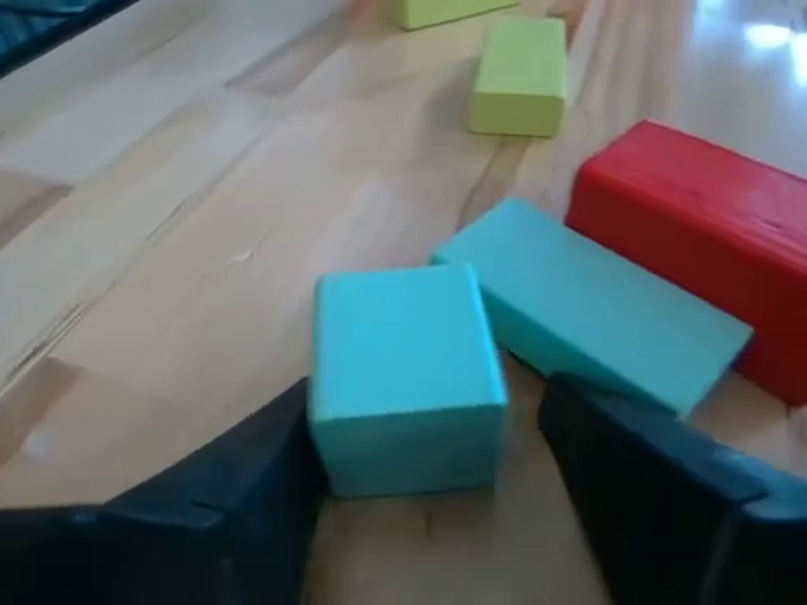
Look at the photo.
* **real distance the teal bar at (x=590, y=328) to the teal cube at (x=407, y=385):** 0.038m.
* **distance camera to the red bar at (x=745, y=254):** 0.091m.
* **the teal bar at (x=590, y=328) max extent:** 0.052m.
